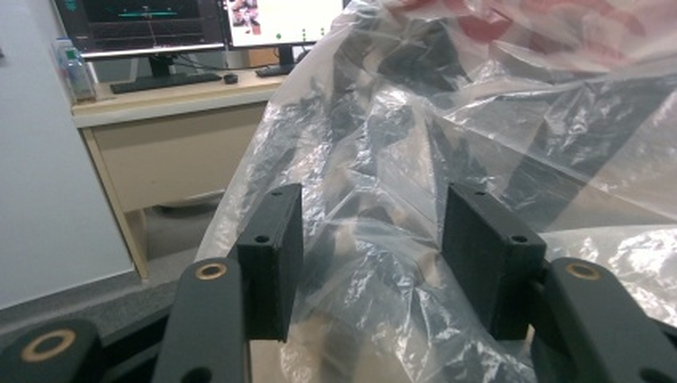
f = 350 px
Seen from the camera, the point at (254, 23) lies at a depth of 1.61m.
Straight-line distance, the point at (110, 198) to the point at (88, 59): 0.61m.
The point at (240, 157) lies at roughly 1.46m from the camera.
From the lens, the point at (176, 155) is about 1.34m away.
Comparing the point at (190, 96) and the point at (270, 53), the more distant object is the point at (270, 53).
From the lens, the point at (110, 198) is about 1.29m away.
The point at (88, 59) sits 1.42m from the camera.
